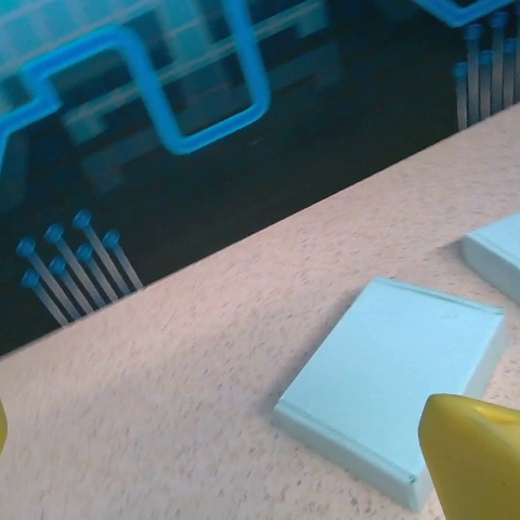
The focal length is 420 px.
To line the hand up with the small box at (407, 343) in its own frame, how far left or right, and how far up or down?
14.6 centimetres to the right, 12.5 centimetres down
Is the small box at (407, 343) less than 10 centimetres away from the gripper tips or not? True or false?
false
